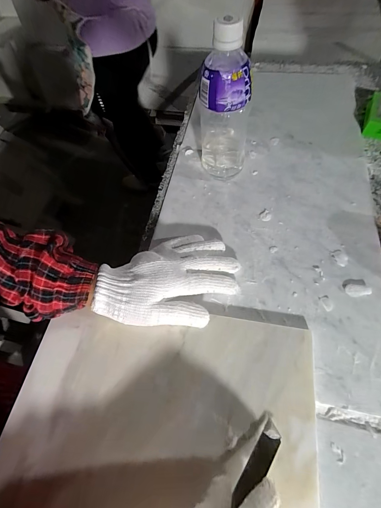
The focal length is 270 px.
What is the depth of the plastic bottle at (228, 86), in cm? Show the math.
Opposite edges: (233, 16), (218, 178)
Physical size ~ 21.8 cm
Size in the image = sqrt((233 - 218)**2 + (178 - 16)**2) = 163 px
Depth = focal length * physical size / size in the image = 270 * 21.8 / 163 = 36.1 cm
